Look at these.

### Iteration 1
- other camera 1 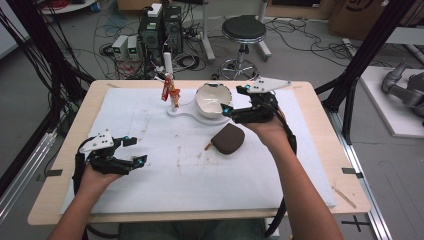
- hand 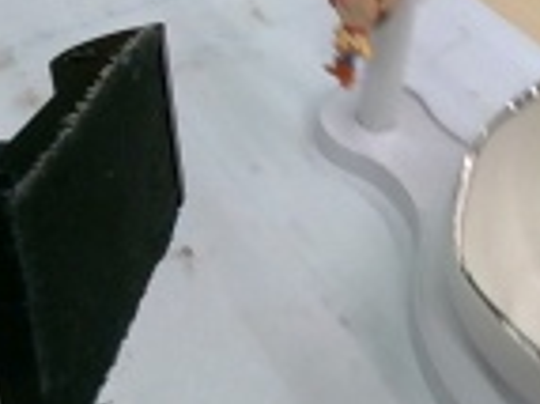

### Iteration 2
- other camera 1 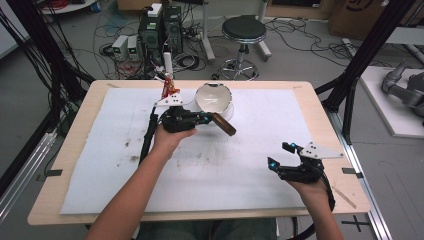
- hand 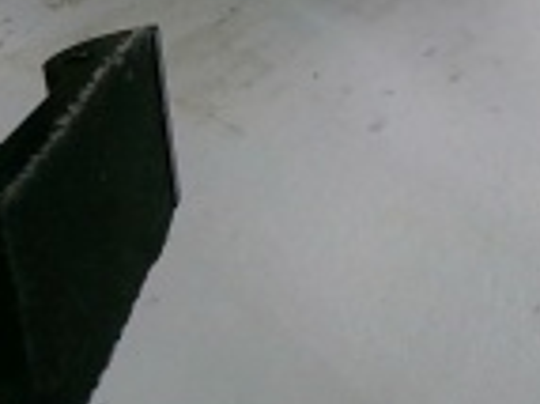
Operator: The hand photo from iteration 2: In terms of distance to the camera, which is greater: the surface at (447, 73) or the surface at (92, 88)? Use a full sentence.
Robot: Of the surface at (447, 73) and the surface at (92, 88), the more remote from the camera is the surface at (447, 73).
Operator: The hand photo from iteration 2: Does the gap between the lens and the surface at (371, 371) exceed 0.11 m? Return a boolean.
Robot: true
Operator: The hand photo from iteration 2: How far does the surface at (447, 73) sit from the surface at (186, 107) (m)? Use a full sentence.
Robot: As the crow flies, the surface at (186, 107) to the surface at (447, 73) is 0.082 m.
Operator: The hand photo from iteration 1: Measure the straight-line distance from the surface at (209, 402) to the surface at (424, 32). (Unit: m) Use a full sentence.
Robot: The real-world distance between the surface at (209, 402) and the surface at (424, 32) is approximately 0.258 m.
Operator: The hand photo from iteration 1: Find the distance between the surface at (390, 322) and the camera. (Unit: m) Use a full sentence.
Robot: The distance between the lens and the surface at (390, 322) is 0.341 m.
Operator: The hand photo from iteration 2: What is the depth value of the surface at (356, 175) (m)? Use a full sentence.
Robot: The surface at (356, 175) sits 0.229 m from the camera.
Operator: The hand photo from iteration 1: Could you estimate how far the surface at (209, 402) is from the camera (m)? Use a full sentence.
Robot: The camera sees the surface at (209, 402) at a depth of 0.319 m.
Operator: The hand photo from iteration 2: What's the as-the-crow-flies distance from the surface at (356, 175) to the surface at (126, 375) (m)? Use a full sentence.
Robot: Between the surface at (356, 175) and the surface at (126, 375), the distance is 0.079 m.
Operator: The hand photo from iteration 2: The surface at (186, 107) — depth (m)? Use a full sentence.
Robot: The distance from the camera to the surface at (186, 107) is 0.259 m.
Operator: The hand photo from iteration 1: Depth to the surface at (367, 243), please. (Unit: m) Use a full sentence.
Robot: The surface at (367, 243) lies at roughly 0.367 m from the camera.
